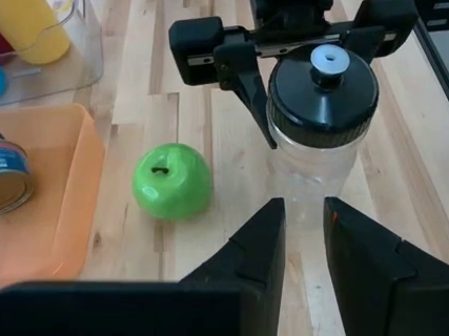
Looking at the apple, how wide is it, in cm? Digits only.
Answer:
8
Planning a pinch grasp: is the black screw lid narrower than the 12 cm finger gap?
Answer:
yep
